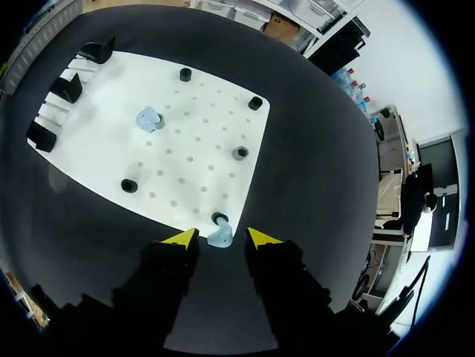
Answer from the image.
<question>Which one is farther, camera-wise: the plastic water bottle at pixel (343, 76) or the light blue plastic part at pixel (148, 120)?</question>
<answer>plastic water bottle</answer>
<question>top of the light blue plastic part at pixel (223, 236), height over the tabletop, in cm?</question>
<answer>4.0</answer>
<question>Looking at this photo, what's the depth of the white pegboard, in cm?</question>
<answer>13.5</answer>
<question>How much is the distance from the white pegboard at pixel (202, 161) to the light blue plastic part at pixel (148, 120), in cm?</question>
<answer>5.9</answer>
